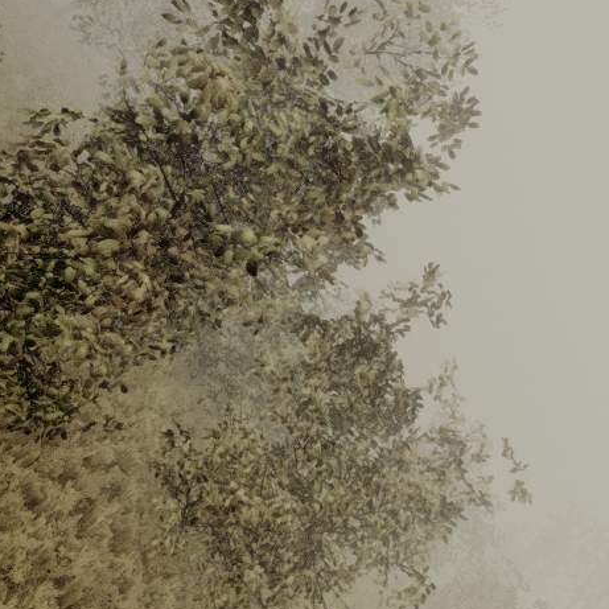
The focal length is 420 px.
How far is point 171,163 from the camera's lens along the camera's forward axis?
17.8 ft

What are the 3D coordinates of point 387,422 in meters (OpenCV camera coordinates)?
(1.42, 1.98, 7.26)

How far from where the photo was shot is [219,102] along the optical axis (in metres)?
3.58

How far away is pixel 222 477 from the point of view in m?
6.26

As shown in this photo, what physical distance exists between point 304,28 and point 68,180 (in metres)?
17.8

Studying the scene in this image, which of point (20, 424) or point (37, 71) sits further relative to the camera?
point (37, 71)

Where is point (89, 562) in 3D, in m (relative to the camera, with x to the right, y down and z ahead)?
(-2.91, 3.46, 5.91)

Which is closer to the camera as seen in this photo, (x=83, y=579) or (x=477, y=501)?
(x=83, y=579)

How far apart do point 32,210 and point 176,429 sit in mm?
7479

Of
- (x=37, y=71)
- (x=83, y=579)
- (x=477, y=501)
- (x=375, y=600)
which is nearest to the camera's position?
(x=83, y=579)

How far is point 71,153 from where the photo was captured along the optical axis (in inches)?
196

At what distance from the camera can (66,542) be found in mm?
5926

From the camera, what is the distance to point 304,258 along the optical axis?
322 centimetres

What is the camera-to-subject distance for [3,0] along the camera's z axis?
19.3 m

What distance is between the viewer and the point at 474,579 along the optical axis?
58.4 ft

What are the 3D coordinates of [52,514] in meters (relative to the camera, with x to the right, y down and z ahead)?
(-3.45, 2.85, 5.97)

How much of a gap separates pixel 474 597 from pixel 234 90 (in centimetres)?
2035

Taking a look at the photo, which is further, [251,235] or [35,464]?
[35,464]

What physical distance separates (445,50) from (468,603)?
18.4 metres

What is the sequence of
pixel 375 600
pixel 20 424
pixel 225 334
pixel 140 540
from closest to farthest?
pixel 20 424, pixel 140 540, pixel 225 334, pixel 375 600

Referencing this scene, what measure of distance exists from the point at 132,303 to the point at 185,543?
3934 millimetres

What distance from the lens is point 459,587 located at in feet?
60.8

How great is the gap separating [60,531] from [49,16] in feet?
110
